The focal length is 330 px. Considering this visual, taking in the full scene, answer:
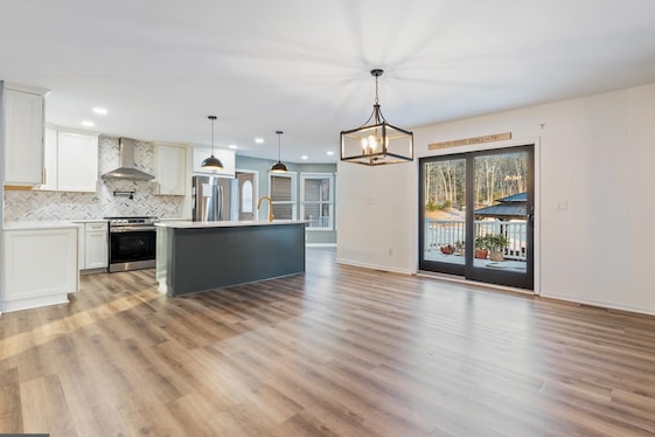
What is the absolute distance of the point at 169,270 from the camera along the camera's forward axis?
4.38 metres

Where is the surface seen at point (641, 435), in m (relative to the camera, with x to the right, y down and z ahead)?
(1.62, 1.11, 1.64)

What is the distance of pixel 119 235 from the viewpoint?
600 centimetres

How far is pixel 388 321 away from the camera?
335cm

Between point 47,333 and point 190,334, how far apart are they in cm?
132

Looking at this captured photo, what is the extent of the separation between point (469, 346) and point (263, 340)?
176 cm

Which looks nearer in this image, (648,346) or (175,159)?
(648,346)

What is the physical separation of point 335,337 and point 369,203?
3.69 metres

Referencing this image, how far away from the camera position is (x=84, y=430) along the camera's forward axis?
178cm

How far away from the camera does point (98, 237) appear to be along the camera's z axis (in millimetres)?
5894

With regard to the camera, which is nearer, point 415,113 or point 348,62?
point 348,62

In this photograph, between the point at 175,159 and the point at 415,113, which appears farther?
the point at 175,159

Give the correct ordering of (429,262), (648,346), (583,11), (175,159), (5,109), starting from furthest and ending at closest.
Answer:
(175,159) > (429,262) > (5,109) > (648,346) > (583,11)

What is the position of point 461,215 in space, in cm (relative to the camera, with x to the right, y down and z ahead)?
(217, -5, 519)

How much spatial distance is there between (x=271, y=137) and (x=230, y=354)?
4.63 meters

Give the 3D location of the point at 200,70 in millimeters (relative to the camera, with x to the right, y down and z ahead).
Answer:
(-1280, -1500, 3358)

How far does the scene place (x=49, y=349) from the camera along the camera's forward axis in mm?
2785

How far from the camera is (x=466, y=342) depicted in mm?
2803

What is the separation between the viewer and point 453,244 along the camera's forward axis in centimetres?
552

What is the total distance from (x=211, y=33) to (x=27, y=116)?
279cm

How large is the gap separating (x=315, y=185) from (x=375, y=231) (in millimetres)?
4016

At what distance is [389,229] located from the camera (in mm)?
5990

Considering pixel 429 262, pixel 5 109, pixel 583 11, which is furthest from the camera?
pixel 429 262
